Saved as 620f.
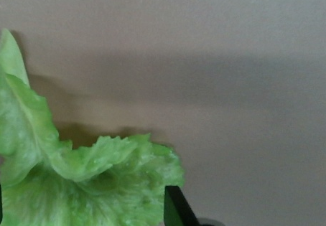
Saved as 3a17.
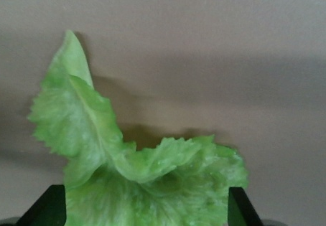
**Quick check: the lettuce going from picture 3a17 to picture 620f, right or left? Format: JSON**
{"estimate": "left"}

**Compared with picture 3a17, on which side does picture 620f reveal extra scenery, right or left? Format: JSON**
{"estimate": "right"}

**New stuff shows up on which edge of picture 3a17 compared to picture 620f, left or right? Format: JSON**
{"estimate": "left"}

